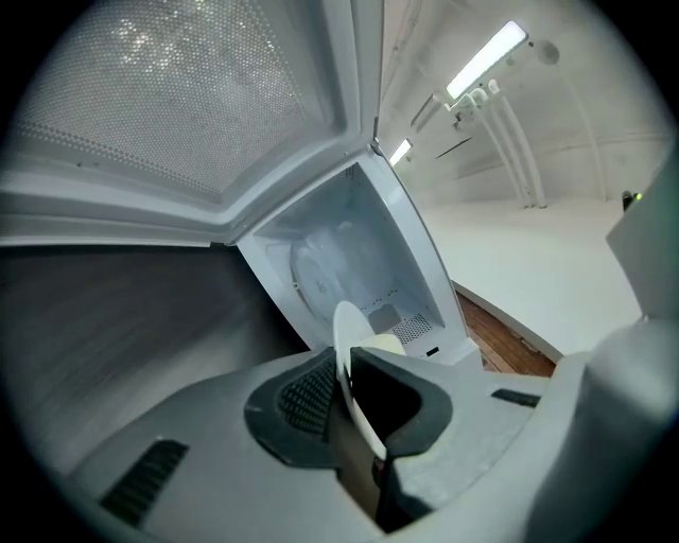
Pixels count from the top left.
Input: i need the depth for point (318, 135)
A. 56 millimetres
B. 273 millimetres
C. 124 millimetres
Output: C
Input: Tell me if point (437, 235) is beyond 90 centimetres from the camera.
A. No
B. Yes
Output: B
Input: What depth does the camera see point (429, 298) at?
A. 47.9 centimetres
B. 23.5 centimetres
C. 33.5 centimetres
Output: B
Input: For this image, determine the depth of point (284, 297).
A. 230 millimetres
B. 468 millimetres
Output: A
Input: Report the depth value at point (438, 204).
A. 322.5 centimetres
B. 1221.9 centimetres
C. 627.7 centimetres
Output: A
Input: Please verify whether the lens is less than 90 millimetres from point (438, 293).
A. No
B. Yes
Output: A
